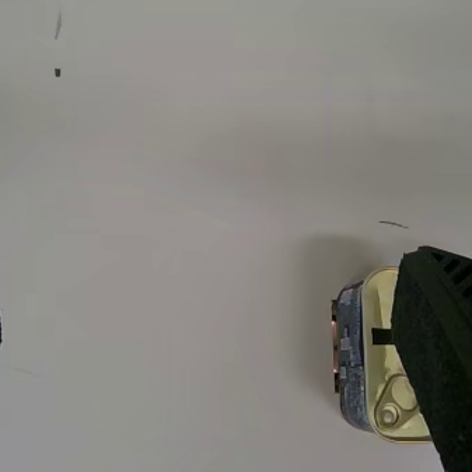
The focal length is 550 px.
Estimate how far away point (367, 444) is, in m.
0.350
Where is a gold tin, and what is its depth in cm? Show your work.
Position in the image: (381, 360)
Edges: (357, 282), (388, 441)
Size in the image = √((388 - 357)² + (441 - 282)²) = 162 px
Physical size ≈ 9.0 cm
Depth = focal length × physical size / size in the image = 550 × 9.0 / 162 = 30.6 cm
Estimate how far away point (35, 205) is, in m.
0.343
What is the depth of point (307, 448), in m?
0.340
